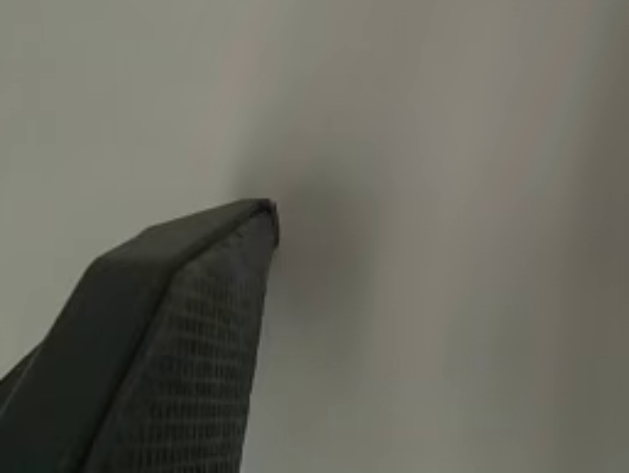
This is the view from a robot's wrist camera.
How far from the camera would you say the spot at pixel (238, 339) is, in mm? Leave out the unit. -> 90
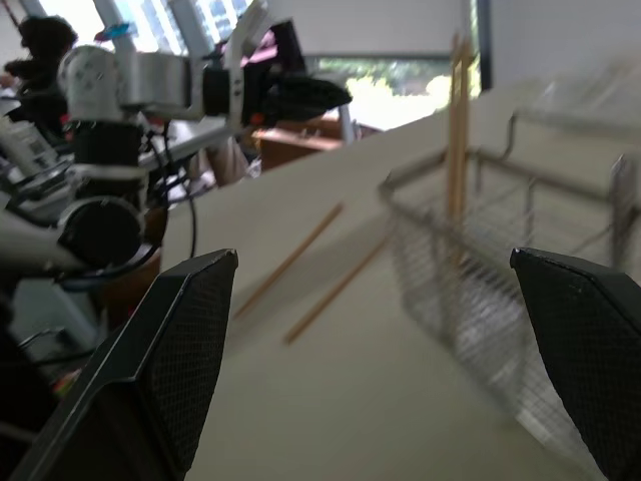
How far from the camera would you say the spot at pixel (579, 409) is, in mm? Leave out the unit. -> 76
